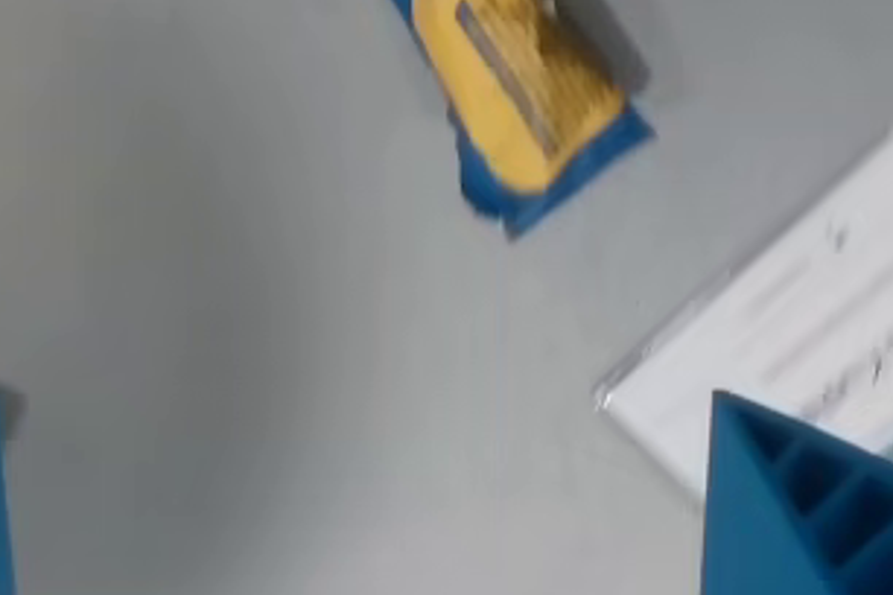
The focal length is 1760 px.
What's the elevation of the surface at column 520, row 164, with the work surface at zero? 2.9 centimeters.
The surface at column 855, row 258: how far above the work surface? 0.0 centimeters.
